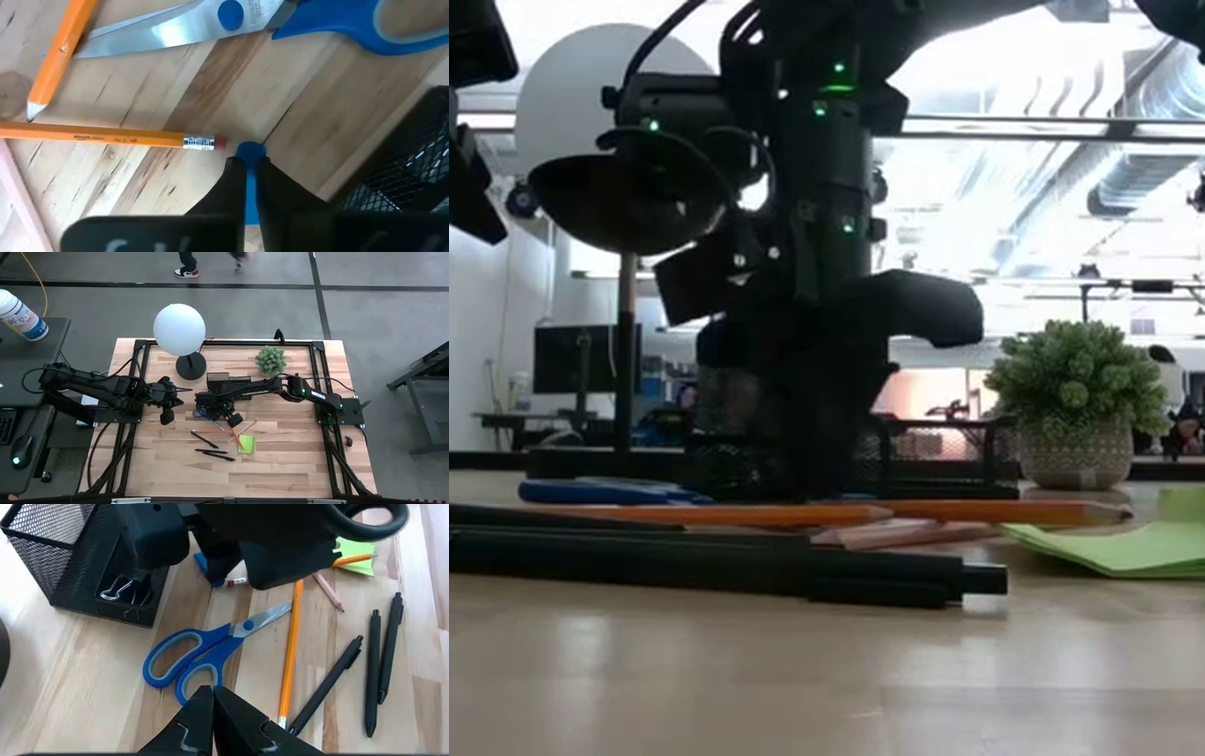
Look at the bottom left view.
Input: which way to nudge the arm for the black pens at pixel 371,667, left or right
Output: Right
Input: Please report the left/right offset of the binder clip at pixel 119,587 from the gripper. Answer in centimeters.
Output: Left by 8.2 cm
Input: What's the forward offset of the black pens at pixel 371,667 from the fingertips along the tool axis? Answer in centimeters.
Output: Roughly 15.6 cm
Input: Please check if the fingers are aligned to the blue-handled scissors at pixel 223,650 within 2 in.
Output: Yes
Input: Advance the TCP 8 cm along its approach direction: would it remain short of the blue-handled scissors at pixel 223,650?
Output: Yes
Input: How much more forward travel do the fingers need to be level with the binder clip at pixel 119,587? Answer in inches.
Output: Roughly 6.8 in
